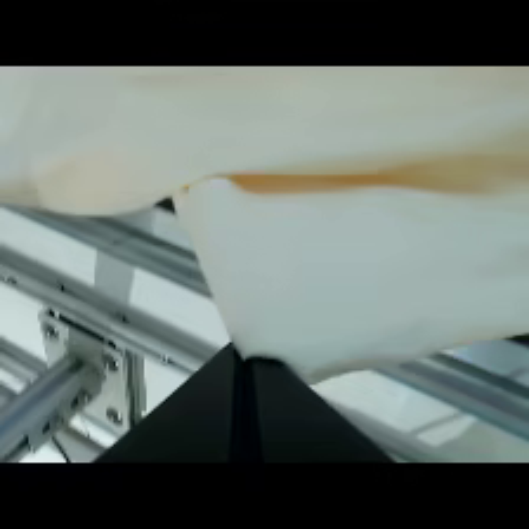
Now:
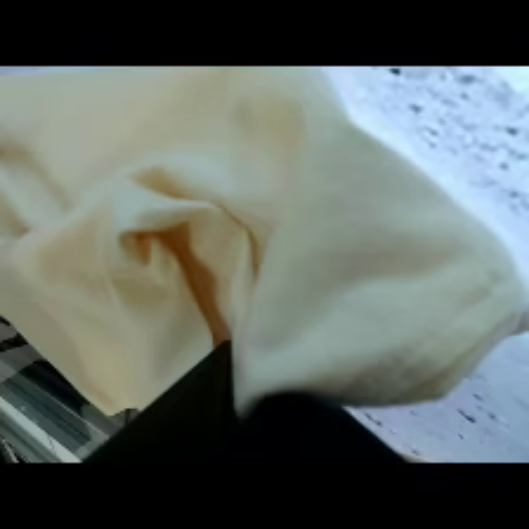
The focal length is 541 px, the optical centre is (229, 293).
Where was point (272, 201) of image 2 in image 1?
out of view
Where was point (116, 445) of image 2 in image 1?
on the gripper
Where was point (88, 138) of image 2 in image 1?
out of view
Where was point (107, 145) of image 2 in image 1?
out of view
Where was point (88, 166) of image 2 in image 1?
out of view
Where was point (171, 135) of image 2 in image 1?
out of view
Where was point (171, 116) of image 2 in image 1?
out of view
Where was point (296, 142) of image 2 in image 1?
out of view
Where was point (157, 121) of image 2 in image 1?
out of view
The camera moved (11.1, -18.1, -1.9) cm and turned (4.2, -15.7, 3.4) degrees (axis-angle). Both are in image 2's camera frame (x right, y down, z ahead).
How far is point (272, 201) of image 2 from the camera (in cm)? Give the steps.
In image 1: out of view, so can't triangulate
Estimated depth ≈ 15.2 cm
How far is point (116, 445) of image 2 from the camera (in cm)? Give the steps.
In image 1: it moves with the camera, so can't triangulate
Estimated depth ≈ 10.4 cm
